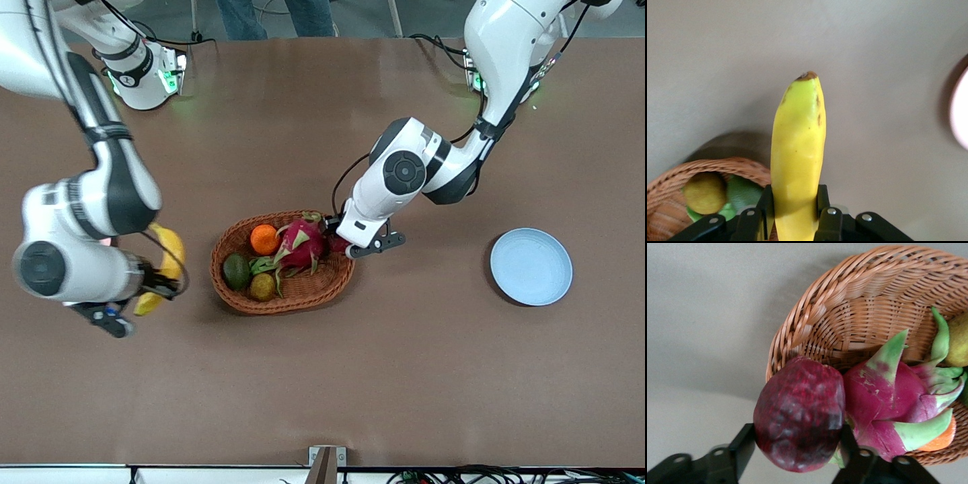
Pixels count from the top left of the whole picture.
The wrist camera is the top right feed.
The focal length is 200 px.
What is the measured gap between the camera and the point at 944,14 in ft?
0.935

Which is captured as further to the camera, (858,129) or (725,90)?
(858,129)

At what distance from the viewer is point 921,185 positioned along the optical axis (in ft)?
1.251

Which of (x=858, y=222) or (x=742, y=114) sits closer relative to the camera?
(x=858, y=222)

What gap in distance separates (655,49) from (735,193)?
0.231 metres

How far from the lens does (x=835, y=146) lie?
1.133ft

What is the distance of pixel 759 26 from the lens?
0.914ft

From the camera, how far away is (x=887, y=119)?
334 mm

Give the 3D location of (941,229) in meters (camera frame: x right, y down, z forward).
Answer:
(0.287, 0.233, 0.422)

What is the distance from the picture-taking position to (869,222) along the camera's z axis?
10.2 centimetres

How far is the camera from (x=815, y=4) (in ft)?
0.895

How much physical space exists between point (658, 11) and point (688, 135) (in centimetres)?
17.8

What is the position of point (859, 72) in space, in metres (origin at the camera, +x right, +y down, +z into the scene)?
(0.079, -0.074, 0.306)

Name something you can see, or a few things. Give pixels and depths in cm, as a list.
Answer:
- pink plate (964, 113): 32.3 cm

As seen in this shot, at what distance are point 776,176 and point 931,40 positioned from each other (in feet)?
0.991

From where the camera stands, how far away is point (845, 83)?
1.019 feet

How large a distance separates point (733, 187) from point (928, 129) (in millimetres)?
330

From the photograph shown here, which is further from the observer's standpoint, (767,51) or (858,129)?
(858,129)
